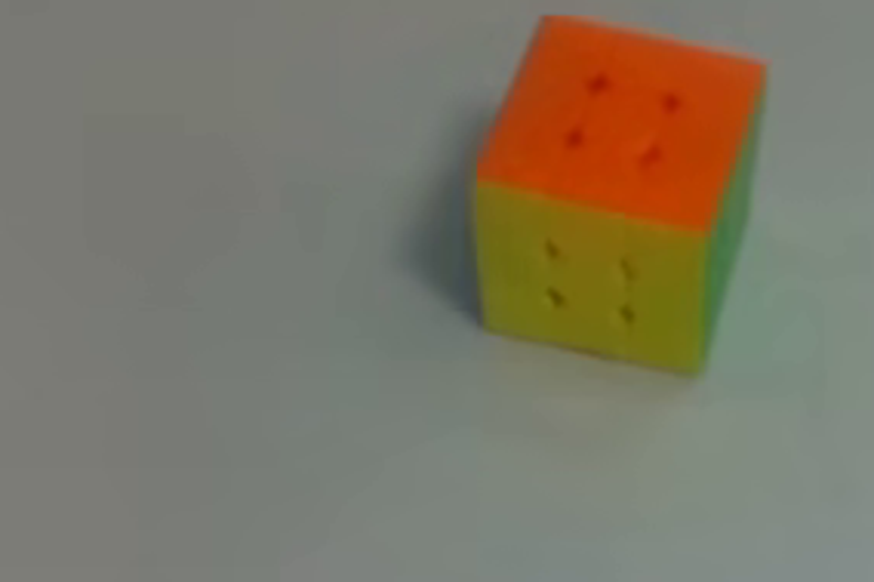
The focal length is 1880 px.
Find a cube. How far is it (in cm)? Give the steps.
Pixel: (617, 189)
Endpoints: (575, 349), (645, 34)
Span in pixels = √((645 - 575)² + (349 - 34)²) = 323 px
Real span ≈ 7.3 cm
Distance from the camera = focal length × real span / span in pixels = 1880 × 7.3 / 323 = 42.5 cm
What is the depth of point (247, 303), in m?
0.444
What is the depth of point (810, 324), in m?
0.440
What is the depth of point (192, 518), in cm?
41.1
